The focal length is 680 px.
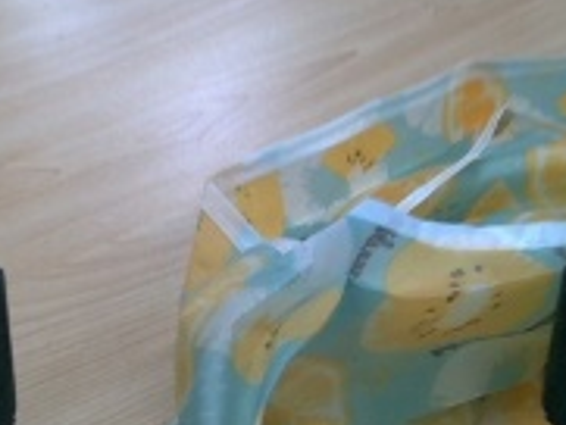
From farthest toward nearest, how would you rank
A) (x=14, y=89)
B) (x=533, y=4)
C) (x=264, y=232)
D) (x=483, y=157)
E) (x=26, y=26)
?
(x=533, y=4) > (x=26, y=26) > (x=14, y=89) > (x=483, y=157) > (x=264, y=232)

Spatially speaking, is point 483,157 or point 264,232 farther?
point 483,157

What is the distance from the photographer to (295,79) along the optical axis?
0.346m

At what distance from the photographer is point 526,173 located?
22.8cm

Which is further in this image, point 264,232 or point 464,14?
point 464,14

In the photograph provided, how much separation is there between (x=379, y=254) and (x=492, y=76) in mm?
115

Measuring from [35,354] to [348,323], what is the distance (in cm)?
11.6

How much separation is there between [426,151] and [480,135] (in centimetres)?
1.9

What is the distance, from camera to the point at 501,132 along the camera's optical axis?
23.9 centimetres

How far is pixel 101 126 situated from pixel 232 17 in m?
0.120

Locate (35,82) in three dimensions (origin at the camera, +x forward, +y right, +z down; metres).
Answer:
(0.330, -0.123, -0.064)

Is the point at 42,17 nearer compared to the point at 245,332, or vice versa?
the point at 245,332

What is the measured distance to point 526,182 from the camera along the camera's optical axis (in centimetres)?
22.8

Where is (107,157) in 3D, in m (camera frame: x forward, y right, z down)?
(0.291, -0.077, -0.024)

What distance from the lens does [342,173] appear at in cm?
21.9

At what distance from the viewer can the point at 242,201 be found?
0.652 ft

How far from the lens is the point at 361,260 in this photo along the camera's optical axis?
151 millimetres

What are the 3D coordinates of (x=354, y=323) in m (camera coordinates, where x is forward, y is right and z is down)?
(0.154, 0.016, 0.025)

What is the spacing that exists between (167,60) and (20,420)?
0.211 metres

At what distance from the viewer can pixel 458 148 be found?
0.773ft

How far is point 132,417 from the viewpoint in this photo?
0.661ft

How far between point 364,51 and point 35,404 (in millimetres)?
252

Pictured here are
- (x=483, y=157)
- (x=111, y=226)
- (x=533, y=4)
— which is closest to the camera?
(x=483, y=157)
